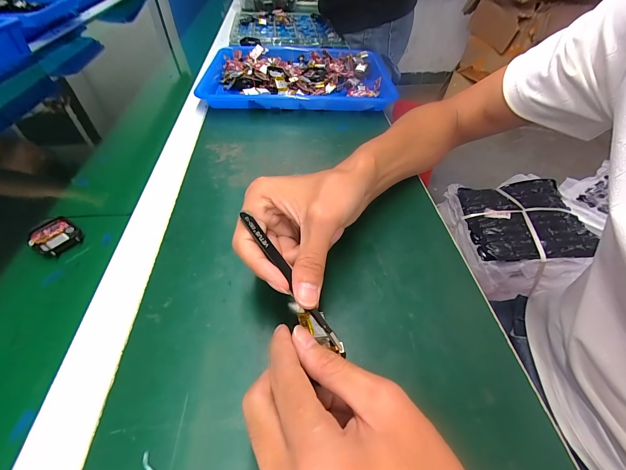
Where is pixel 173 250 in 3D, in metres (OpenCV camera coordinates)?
(-0.137, 0.015, 0.273)

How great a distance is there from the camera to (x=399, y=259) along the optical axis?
0.272 meters

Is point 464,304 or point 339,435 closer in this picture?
point 339,435

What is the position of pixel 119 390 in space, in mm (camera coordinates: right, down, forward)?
(-134, 108, 193)

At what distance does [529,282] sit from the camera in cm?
65.9

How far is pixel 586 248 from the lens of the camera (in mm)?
609

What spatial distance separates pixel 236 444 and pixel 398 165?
0.275 m

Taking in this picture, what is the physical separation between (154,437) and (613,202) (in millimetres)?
369

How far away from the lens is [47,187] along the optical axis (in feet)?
2.952

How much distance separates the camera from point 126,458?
0.555 ft

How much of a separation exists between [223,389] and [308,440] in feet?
0.340

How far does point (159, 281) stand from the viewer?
249 millimetres

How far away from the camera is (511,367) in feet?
0.690

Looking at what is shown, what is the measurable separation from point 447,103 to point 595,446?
405 mm

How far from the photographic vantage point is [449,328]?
8.92 inches

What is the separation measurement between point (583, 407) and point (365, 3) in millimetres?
856

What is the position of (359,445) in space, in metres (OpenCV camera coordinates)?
(0.020, 0.089, 0.117)

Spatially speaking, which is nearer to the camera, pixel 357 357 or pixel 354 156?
pixel 357 357

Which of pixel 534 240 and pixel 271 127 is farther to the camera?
pixel 534 240

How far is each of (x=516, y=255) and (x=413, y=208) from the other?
19.00 inches

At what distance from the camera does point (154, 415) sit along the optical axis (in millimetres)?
184

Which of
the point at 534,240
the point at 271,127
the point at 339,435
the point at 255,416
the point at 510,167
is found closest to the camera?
the point at 339,435

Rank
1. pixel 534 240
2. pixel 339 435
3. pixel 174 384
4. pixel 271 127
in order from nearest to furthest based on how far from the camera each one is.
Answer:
pixel 339 435
pixel 174 384
pixel 271 127
pixel 534 240
